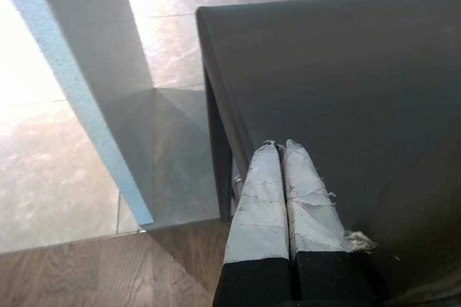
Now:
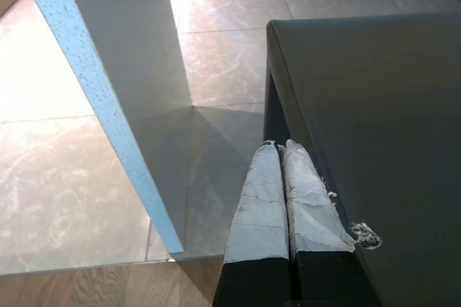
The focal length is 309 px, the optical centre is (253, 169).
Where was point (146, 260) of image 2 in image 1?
[117, 233]
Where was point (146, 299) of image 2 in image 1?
[119, 268]
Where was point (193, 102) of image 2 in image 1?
[155, 85]
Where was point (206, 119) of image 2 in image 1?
[168, 100]
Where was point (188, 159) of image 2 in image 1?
[153, 137]
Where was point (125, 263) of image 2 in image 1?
[96, 237]
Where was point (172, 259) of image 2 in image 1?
[143, 230]
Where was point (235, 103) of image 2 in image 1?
[197, 83]
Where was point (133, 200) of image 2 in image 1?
[100, 180]
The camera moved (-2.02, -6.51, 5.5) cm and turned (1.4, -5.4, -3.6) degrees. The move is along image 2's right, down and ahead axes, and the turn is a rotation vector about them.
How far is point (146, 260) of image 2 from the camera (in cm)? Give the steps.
Same point in image 1: (117, 233)
Lens distortion: small
Corrected for the turn = (117, 233) rotated by (-1.4, 5.4, 3.6) degrees = (146, 231)
Disparity in y = 231 − 260 = -29 px
Pixels from centre = 231 − 169 = 62 px
Depth = (focal length × move down − pixels from centre × move ahead) / disparity = (309 × (-6.51) − 62 × 5.5) / (-29) = (-2011.59 − 341) / (-29) = -2352.59 / (-29) = 81.1 cm
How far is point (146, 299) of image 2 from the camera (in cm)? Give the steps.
Same point in image 1: (119, 268)
Lens distortion: small
Corrected for the turn = (119, 268) rotated by (-1.4, 5.4, 3.6) degrees = (146, 265)
Disparity in y = 265 − 299 = -34 px
Pixels from centre = 265 − 169 = 96 px
Depth = (focal length × move down − pixels from centre × move ahead) / disparity = (309 × (-6.51) − 96 × 5.5) / (-34) = (-2011.59 − 528) / (-34) = -2539.59 / (-34) = 74.7 cm
